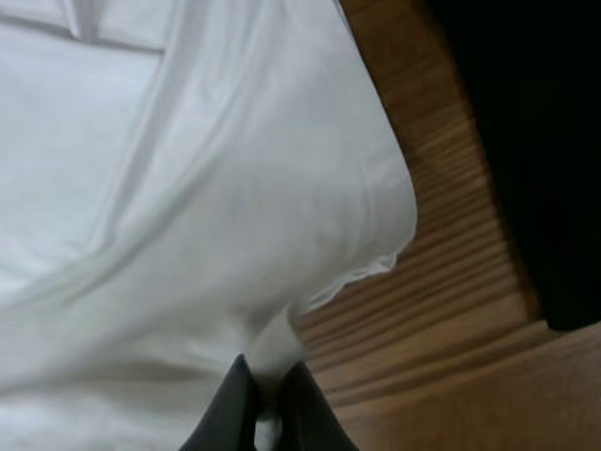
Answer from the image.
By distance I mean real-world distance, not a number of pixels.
What is the direct line distance between point 179,62 and point 390,271? -> 201 millimeters.
What is the direct line distance between point 283,142 and point 154,338? -> 181 millimeters.
What is the direct line distance between point 359,343 and point 587,342? -> 134 millimeters.
Which lies at a shorter distance from the camera: point 154,338 or point 587,342? -> Point 587,342.
Depth reading at point 179,62? -> 275 millimeters.
camera to point 359,343 distance pls -> 278 millimeters.
What distance is point 283,142 from the camera at? -> 269 millimeters.
If I'm looking through this camera, how far away is point 390,271? -> 268 millimeters.
